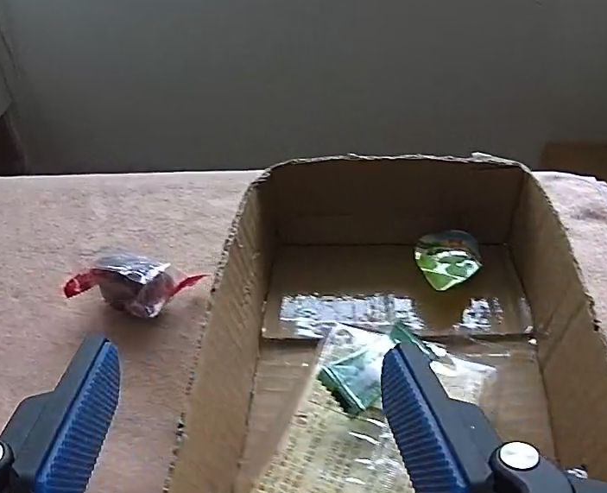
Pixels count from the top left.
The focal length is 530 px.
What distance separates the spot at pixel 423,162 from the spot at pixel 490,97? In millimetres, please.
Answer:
It's about 582 millimetres.
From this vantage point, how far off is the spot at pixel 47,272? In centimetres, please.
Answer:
Roughly 35 centimetres from the viewpoint.
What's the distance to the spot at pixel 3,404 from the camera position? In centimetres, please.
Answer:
27 centimetres, roughly.
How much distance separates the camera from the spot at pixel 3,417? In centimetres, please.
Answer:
Somewhere near 26 centimetres.
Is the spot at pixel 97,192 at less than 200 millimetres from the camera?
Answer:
No
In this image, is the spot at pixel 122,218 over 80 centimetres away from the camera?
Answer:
No
